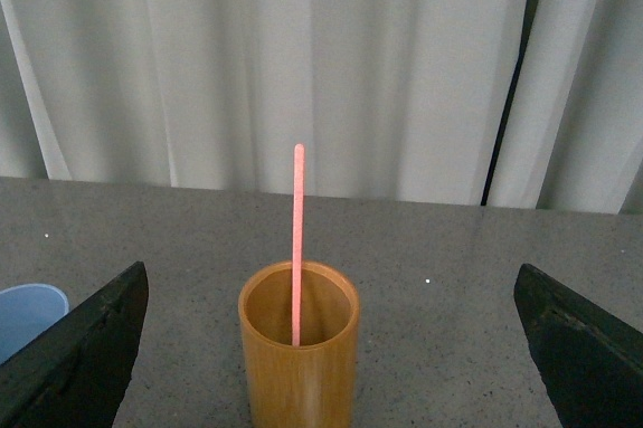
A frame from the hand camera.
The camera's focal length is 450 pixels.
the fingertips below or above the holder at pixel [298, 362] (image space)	above
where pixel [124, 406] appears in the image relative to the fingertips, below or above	below
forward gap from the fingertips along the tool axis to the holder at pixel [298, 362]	9.6 cm
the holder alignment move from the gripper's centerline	left 0.2 cm / down 15.8 cm
